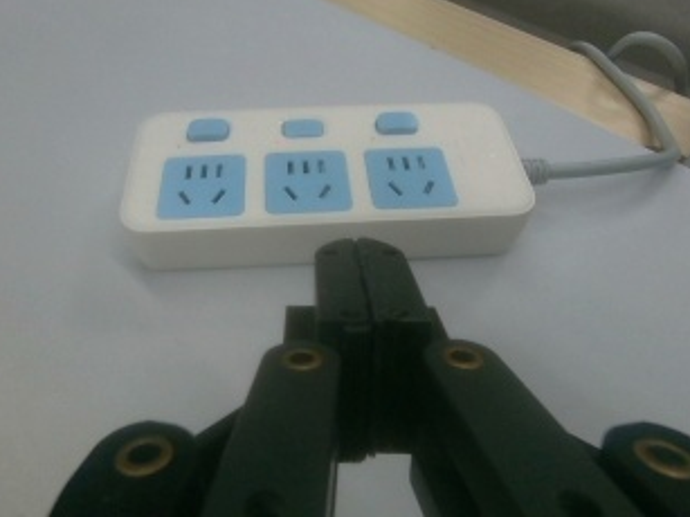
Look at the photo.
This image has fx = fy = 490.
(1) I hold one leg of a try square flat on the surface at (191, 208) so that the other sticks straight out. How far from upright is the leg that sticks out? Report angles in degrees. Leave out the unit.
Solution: 1
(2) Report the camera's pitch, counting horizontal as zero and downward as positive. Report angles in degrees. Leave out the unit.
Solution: 55
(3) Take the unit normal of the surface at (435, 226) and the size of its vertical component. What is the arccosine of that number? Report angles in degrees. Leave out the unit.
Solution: 85
